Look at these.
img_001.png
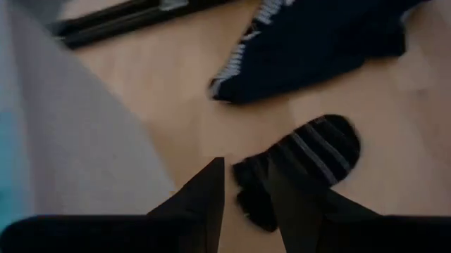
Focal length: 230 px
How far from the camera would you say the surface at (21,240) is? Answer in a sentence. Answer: Measured from the camera, the surface at (21,240) is 0.035 m away.
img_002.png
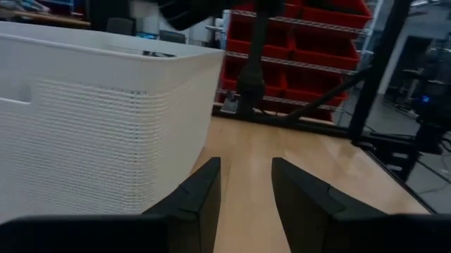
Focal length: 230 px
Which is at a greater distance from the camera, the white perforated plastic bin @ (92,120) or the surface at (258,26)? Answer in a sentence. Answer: Comparing the surface at (258,26) and the white perforated plastic bin @ (92,120), the more distant object is the surface at (258,26).
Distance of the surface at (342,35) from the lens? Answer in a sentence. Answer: From where the picture was taken, the surface at (342,35) is about 1.910 m away.
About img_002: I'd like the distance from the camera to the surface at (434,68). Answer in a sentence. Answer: The surface at (434,68) has a depth from the camera of 4.012 m.
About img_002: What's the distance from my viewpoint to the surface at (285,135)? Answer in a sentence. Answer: The estimated depth of the surface at (285,135) from the camera is 0.706 m.
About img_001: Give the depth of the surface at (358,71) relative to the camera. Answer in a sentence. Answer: The z-distance from the camera to the surface at (358,71) is 0.291 m.
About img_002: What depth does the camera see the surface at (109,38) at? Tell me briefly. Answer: The depth at the surface at (109,38) is 0.439 m.
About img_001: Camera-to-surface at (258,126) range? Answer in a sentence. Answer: From the lens, the surface at (258,126) is about 0.298 m away.
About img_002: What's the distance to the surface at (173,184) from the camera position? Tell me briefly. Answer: The depth at the surface at (173,184) is 0.319 m.
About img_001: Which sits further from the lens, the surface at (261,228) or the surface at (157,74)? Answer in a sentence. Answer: Of the surface at (157,74) and the surface at (261,228), the one sitting further away is the surface at (157,74).
